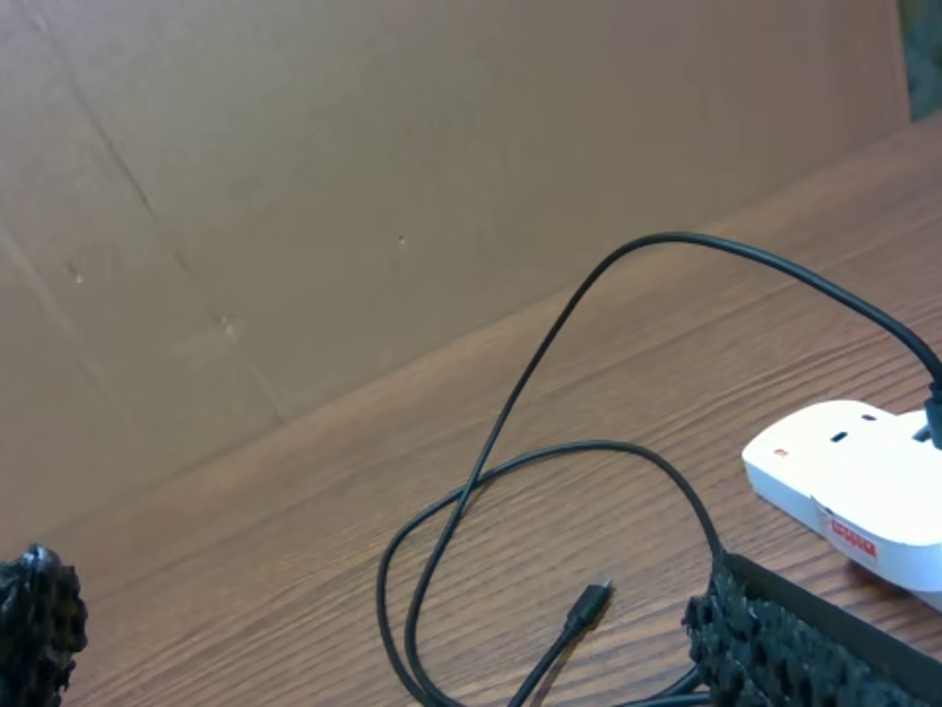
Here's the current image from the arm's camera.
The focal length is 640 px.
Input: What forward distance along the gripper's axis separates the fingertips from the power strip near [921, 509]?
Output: about 10.6 centimetres
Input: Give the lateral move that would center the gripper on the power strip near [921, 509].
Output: 18.1 centimetres to the right
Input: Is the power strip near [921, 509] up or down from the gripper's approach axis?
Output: down
